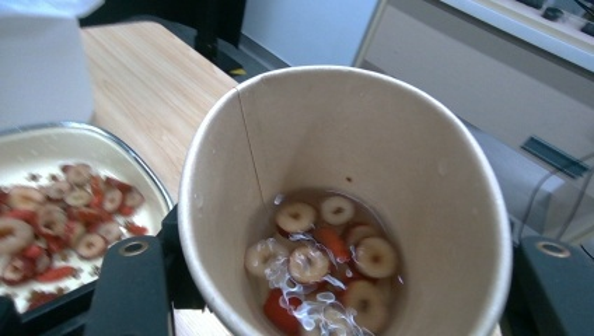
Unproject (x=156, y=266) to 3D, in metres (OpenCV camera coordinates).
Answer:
(-0.028, 0.020, 0.060)

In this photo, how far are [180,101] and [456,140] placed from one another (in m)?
0.45

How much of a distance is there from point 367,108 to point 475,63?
133.5 centimetres

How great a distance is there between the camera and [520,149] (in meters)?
1.21

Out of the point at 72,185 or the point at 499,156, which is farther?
the point at 499,156

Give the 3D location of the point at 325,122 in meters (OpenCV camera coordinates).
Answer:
(0.011, -0.017, 0.112)

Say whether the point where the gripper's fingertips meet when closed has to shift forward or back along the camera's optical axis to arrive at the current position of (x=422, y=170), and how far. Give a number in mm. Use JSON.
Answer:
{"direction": "back", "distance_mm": 17}

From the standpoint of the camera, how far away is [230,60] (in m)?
1.76

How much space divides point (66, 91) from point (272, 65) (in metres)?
1.61

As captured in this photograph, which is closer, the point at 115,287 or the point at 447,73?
the point at 115,287

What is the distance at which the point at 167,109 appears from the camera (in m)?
0.44

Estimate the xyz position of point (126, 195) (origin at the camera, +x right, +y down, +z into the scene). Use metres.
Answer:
(-0.116, 0.019, 0.207)

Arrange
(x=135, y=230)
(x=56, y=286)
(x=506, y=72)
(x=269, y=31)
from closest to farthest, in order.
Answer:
(x=56, y=286)
(x=135, y=230)
(x=506, y=72)
(x=269, y=31)

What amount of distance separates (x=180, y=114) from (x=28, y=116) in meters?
0.18

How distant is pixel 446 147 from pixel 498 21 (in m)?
1.28

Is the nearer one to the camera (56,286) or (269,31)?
(56,286)

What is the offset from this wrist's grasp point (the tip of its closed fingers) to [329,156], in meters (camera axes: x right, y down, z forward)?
(0.005, -0.011, 0.014)

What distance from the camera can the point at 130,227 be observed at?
19.7 cm

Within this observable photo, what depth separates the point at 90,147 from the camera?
0.706 ft

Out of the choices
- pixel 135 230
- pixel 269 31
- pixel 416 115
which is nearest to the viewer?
pixel 416 115

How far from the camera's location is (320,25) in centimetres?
152.1

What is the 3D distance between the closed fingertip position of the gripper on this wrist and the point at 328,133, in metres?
0.02

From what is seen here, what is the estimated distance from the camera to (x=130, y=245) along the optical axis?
0.07 m

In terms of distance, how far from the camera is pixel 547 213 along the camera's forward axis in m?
1.53

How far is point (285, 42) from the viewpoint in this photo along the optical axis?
1.71 meters

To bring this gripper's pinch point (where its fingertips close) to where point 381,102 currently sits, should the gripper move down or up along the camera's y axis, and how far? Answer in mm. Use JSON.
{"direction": "up", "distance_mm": 27}

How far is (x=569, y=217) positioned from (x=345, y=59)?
4.066ft
